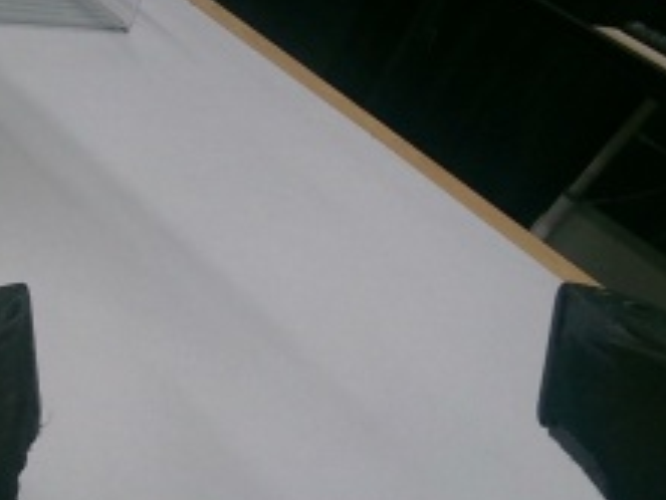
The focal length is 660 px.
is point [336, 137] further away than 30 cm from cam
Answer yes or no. Yes.
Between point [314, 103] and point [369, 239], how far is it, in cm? Roughly 16.5 cm.
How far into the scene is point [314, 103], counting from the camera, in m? Around 0.488 m.
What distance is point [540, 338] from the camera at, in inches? About 14.4 in.
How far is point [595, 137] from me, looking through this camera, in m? 1.648 m, roughly.
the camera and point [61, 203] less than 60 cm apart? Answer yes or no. Yes.
